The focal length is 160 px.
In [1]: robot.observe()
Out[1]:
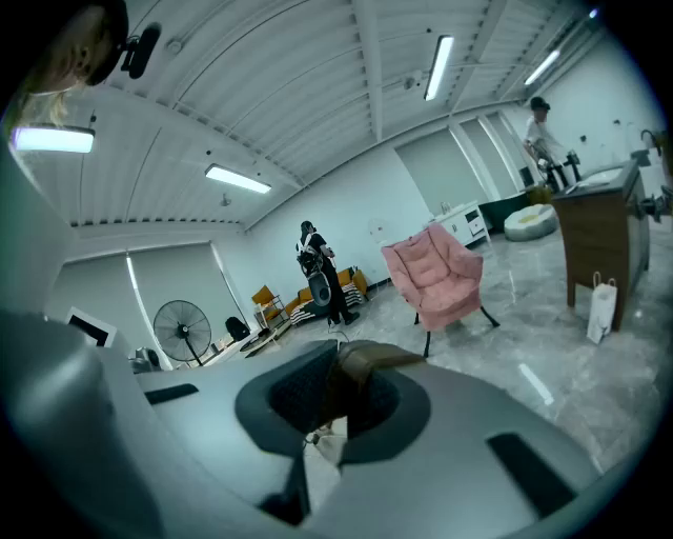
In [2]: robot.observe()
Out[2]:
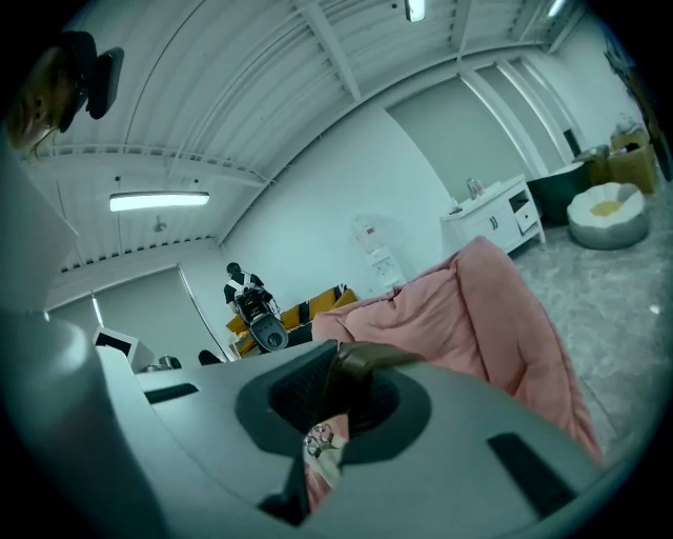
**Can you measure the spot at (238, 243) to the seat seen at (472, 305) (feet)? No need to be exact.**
12 feet.

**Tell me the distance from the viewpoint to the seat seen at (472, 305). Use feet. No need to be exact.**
1 foot.

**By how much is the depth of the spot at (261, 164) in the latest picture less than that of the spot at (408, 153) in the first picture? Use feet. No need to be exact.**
2 feet.

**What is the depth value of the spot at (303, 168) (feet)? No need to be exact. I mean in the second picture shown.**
7 feet.

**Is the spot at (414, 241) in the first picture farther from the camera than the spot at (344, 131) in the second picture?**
No.

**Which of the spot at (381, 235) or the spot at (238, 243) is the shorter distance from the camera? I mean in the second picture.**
The spot at (381, 235).

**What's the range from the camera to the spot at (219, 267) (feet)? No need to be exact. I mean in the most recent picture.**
10 feet.

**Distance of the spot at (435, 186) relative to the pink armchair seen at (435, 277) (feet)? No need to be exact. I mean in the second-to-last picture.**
8 feet.

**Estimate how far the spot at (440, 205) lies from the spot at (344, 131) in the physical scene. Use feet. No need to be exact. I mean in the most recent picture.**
5 feet.

